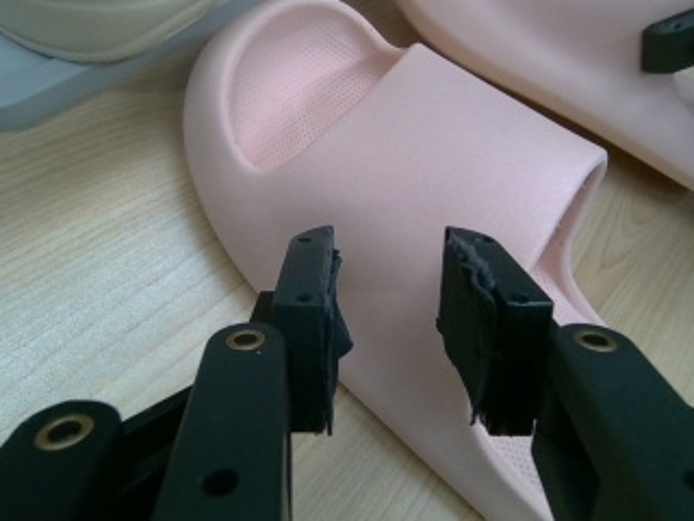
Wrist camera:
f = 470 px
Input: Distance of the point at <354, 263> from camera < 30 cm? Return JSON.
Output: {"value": true}
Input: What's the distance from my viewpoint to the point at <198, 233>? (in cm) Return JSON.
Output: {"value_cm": 16.9}
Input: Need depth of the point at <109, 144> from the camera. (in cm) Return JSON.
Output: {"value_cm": 16.8}
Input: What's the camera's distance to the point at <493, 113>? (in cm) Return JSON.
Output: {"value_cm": 14.2}
